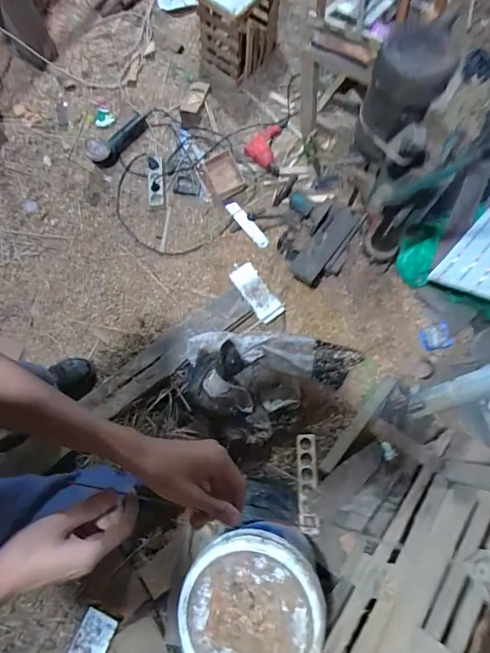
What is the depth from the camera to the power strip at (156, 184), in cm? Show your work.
Edges: (155, 156), (156, 207)
Actual size across the view ≈ 19.0 cm
Size in pixels = √((156 − 155)² + (207 − 156)²) = 51 px
Focal length ≈ 400 px
Depth = focal length × actual size ÷ size in pixels = 400 × 19.0 ÷ 51 = 149.0 cm
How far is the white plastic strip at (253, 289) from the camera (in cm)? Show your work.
Edges: (237, 267), (276, 318)
Actual size across the view ≈ 21.3 cm
Size in pixels = √((276 − 237)² + (318 − 267)²) = 64 px
Depth = focal length × actual size ÷ size in pixels = 400 × 21.3 ÷ 64 = 133.1 cm
